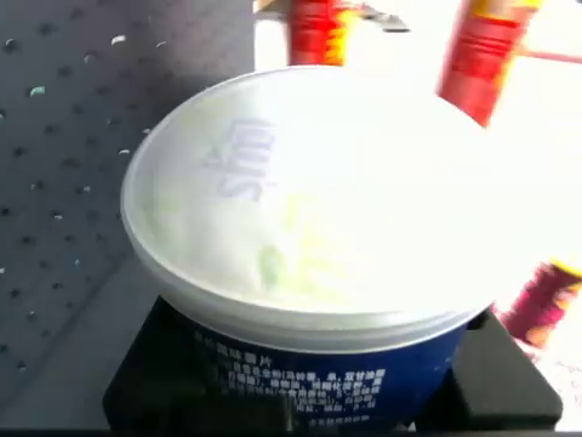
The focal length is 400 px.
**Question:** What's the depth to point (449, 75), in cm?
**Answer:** 33.8 centimetres

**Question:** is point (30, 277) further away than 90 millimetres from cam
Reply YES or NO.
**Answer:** YES

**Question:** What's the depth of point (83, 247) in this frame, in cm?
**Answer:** 27.2 centimetres

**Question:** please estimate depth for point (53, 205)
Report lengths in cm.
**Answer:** 24.2 centimetres

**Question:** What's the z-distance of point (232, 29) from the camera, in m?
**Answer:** 0.425 metres

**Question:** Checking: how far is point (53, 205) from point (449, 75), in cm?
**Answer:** 31.7 centimetres

